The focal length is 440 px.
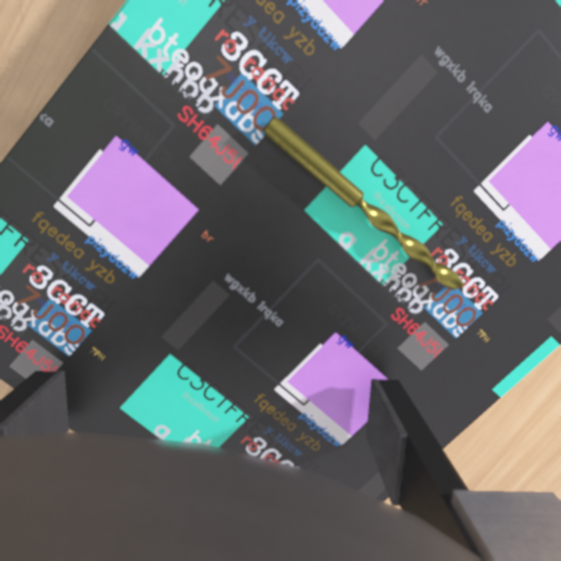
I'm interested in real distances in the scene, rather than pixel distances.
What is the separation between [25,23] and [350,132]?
0.262 feet

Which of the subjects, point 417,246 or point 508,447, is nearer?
point 417,246

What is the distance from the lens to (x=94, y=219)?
99 millimetres

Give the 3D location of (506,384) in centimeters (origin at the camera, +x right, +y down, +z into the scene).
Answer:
(5.7, 2.6, 11.2)

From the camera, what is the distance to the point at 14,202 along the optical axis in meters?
0.10

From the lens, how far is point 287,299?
10.5 cm

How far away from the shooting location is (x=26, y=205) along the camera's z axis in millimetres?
97

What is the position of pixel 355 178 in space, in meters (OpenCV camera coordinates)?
(0.017, -0.023, 0.099)

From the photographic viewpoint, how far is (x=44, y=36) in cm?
10.4

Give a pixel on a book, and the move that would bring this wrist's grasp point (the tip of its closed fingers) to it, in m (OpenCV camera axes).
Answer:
(262, 258), offset (0.011, -0.035, -0.005)

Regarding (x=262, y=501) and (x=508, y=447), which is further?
(x=508, y=447)

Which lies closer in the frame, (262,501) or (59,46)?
(262,501)

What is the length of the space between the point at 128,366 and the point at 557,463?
0.13m

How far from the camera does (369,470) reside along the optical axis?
0.12m

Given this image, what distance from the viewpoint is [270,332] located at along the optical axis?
10.7 cm

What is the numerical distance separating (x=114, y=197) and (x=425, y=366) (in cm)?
8.4

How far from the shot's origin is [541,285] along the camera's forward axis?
0.11 metres

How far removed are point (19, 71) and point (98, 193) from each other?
0.128 ft
